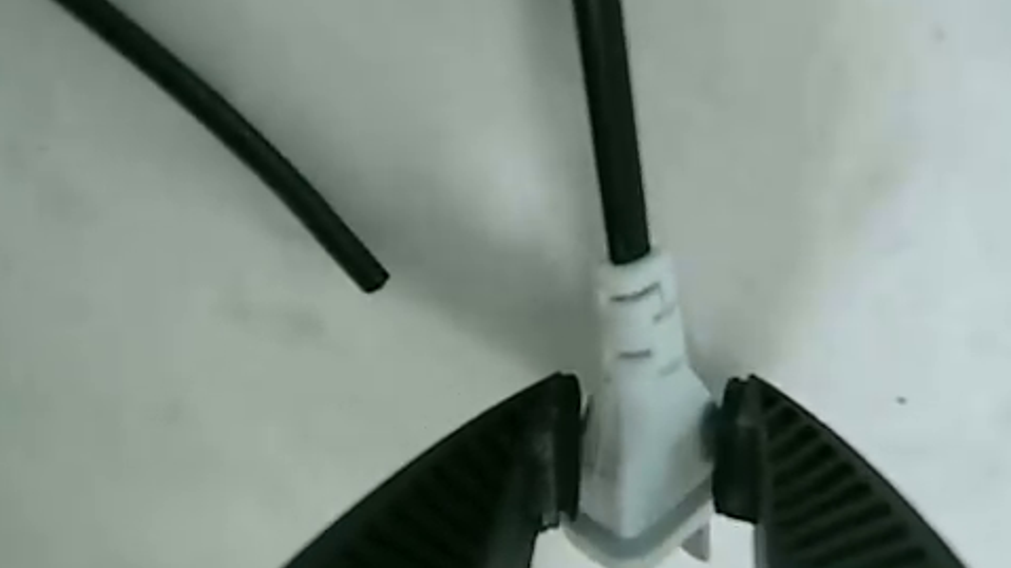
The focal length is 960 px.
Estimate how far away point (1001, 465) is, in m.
0.13
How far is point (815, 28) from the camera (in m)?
0.10
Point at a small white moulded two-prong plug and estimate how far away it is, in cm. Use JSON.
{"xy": [634, 341], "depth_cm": 11.2}
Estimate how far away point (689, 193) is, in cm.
11.1
